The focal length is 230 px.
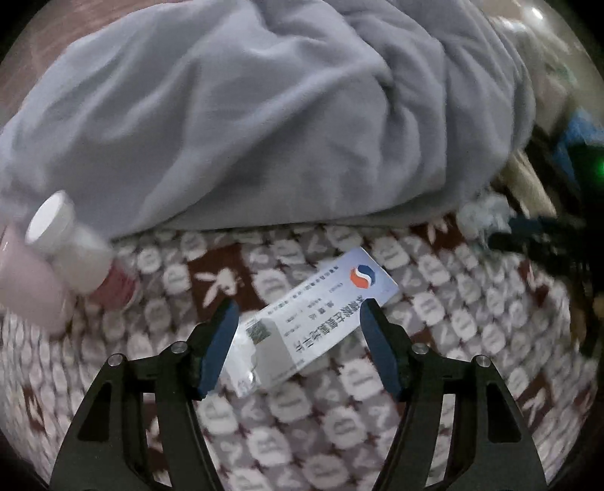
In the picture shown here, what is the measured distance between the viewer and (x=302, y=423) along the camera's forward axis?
0.12 m

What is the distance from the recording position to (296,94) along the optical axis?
0.10 metres

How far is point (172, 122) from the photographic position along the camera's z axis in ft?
0.35

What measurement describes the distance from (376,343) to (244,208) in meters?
0.12

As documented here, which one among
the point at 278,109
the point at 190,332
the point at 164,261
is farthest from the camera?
the point at 164,261

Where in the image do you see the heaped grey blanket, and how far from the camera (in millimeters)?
(245,125), 105 millimeters

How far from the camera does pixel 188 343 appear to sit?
3.00 inches

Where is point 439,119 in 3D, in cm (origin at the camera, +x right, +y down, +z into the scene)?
(10.5, -9.4, 13.0)

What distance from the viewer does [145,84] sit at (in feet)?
0.30

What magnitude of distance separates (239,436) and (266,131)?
7.19 inches

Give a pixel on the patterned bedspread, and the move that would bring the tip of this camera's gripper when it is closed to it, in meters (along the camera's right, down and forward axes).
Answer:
[302,423], offset (0.003, 0.076, -0.015)

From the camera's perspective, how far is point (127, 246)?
189 mm

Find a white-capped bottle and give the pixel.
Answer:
(64, 242)

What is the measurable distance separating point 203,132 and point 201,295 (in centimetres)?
11.9

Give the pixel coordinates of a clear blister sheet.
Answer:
(242,370)

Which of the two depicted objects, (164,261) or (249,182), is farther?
(164,261)

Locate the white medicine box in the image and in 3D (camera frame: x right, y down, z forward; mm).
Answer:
(321,321), at (14, 46, 137)

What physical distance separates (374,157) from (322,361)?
13.6 cm

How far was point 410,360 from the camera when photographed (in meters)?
0.07

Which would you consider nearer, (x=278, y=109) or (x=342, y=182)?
(x=278, y=109)

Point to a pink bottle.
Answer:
(26, 280)

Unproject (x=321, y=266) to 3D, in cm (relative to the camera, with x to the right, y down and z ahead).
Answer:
(1.8, 1.5, 18.0)

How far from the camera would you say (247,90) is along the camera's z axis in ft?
0.32
